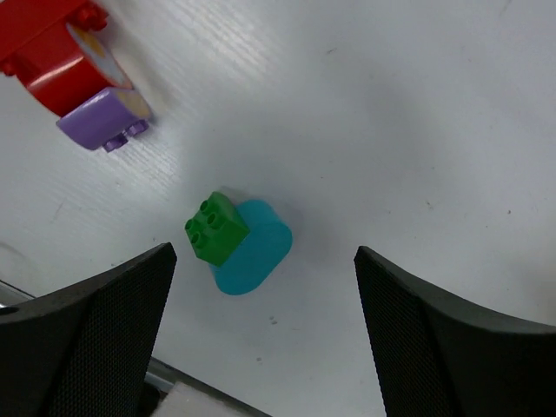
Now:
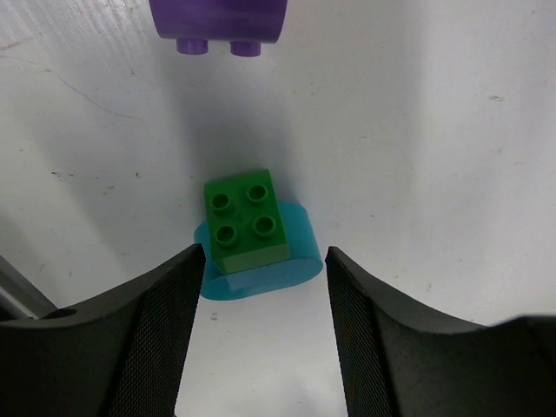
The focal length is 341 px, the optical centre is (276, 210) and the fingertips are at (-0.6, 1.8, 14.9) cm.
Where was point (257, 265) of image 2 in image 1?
[232, 246]
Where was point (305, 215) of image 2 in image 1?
[263, 204]
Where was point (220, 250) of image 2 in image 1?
[198, 249]
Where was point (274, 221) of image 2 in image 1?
[215, 213]
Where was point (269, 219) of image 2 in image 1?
[213, 213]
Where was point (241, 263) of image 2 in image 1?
[218, 251]
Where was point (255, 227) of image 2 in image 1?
[207, 223]
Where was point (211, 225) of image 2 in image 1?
[191, 237]
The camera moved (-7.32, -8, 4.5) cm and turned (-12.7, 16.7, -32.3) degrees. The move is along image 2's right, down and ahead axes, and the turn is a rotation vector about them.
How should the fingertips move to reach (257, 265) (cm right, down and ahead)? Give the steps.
In image 1: (232, 246)
Lens distortion: small
Without the rotation = (232, 246) rotated by (12.7, -16.7, 32.3) degrees = (136, 112)
Disparity in y = 112 - 265 = -153 px
Pixels from centre = 112 - 210 = -98 px
Depth = (focal length × move down - pixels from centre × move ahead) / disparity = (341 × (-8) - (-98) × 4.5) / (-153) = (-2728 - (-441)) / (-153) = -2287 / (-153) = 14.9 cm
Right of the camera = (x - centre x) × depth / focal length = (257 - 276) × 14.9 / 341 = -0.8 cm
Down from the camera = (y - centre y) × depth / focal length = (265 - 210) × 14.9 / 341 = 2.4 cm
From the fingertips = (right, down, depth) - fingertips = (-0.8, 2.4, 14.9) - (-0.6, 1.8, 14.9) = (-0.2, 0.6, 0.0) cm
If I closed now, would that point be between the fingertips? yes
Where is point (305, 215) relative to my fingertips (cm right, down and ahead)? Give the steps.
In image 1: (263, 204)
Lens distortion: small
Without the rotation = (263, 204) rotated by (12.7, -16.7, 32.3) degrees = (190, 92)
Disparity in y = 92 - 215 = -123 px
Pixels from centre = 92 - 210 = -118 px
Depth = (focal length × move down - pixels from centre × move ahead) / disparity = (341 × (-8) - (-118) × 4.5) / (-123) = (-2728 - (-531)) / (-123) = -2197 / (-123) = 17.9 cm
Right of the camera = (x - centre x) × depth / focal length = (305 - 276) × 17.9 / 341 = 1.5 cm
Down from the camera = (y - centre y) × depth / focal length = (215 - 210) × 17.9 / 341 = 0.3 cm
From the fingertips = (right, down, depth) - fingertips = (1.5, 0.3, 17.9) - (-0.6, 1.8, 14.9) = (2.1, -1.5, 3.0) cm
If I closed now, would that point be between the fingertips? no
